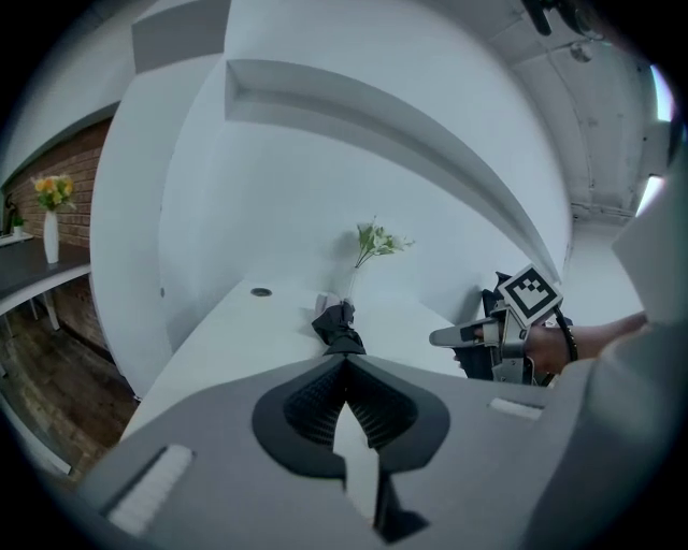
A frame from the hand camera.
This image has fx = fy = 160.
| depth to the umbrella | 11.9 inches |
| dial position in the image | not in the image |
